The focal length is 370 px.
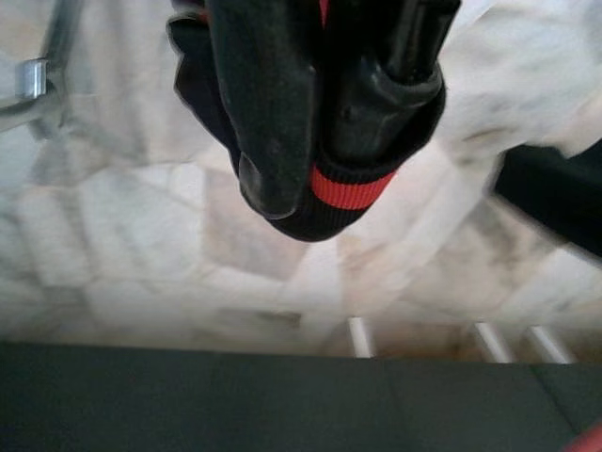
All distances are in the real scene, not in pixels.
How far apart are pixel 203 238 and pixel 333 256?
12.22 inches

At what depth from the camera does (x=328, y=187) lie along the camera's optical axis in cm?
7.0

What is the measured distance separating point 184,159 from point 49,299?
522mm

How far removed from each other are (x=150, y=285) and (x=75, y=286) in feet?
0.58

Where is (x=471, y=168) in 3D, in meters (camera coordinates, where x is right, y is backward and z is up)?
(0.374, -0.817, 0.141)

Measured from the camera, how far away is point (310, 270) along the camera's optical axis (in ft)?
3.09

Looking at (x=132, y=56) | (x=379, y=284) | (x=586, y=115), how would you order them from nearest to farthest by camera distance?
(x=132, y=56) < (x=586, y=115) < (x=379, y=284)

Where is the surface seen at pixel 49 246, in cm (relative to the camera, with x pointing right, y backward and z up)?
(-56.7, -85.2, -3.0)

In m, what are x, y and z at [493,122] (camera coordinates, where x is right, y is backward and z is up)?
(0.396, -0.766, 0.225)

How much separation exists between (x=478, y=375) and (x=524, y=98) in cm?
59.1

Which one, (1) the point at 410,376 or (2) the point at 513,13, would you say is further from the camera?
(1) the point at 410,376

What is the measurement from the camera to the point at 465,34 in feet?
2.17

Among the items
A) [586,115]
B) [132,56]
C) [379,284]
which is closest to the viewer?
[132,56]

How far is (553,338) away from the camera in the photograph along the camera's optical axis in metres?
1.15

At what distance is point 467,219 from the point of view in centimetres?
88.8

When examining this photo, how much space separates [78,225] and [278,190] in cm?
90.2

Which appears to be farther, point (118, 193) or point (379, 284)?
point (379, 284)

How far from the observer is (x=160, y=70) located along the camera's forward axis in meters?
0.66

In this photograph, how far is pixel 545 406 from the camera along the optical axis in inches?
31.70

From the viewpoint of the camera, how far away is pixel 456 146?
79.0 centimetres

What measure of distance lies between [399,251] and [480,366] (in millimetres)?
315

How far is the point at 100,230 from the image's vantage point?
840 millimetres

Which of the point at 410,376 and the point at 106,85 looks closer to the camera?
the point at 106,85
